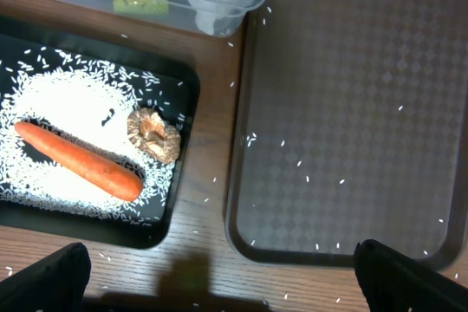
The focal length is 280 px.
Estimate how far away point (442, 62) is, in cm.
33.8
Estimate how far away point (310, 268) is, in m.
0.327
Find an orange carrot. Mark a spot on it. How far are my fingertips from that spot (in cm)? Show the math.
Where the fingertips would meet: at (220, 256), depth ≈ 9.5 cm
Orange carrot: at (104, 173), depth ≈ 27.5 cm
Ahead = object depth − fingertip depth = 27.5 − 9.5 = 18.0 cm
Right of the fingertips ≈ -11.6 cm
Down from the fingertips ≈ -1.7 cm
Total distance = √(ahead² + right² + down²) = √(18.0² + (-11.6)² + (-1.7)²) = 21.5 cm
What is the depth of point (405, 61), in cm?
33.3
